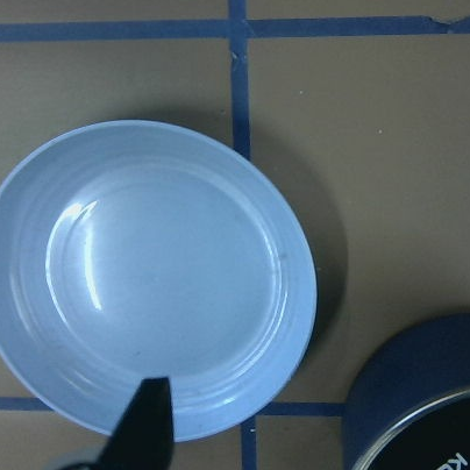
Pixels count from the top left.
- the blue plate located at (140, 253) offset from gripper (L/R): 10.7cm to the left.
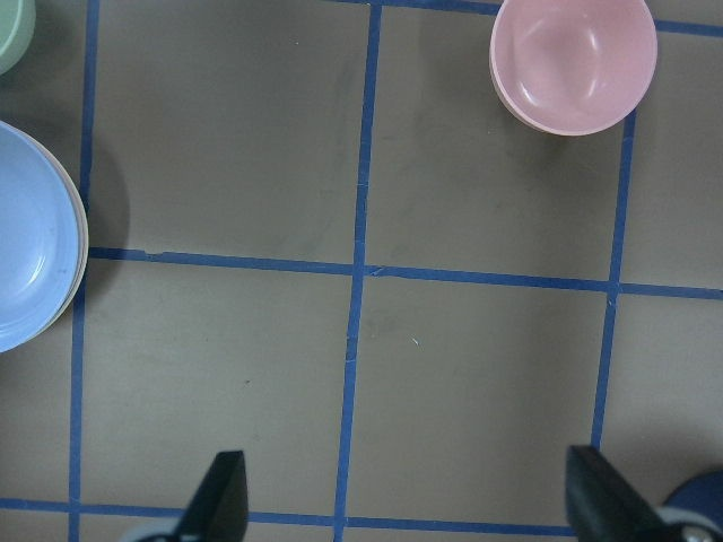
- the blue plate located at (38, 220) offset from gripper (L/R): 29.6cm to the left.
